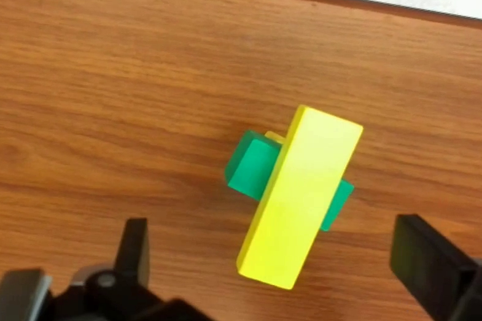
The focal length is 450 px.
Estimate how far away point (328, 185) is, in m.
0.21
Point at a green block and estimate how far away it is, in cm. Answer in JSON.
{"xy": [252, 162], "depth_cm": 23.1}
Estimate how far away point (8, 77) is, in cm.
27.8
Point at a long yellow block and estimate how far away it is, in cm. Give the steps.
Pixel: (322, 137)
Endpoints: (263, 282), (331, 115)
Span in the image = √((331 - 263)² + (282 - 115)²) = 180 px
Physical span ≈ 8.8 cm
Depth = focal length · physical span / span in the image = 450 · 8.8 / 180 = 22.0 cm
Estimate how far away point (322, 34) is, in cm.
27.2
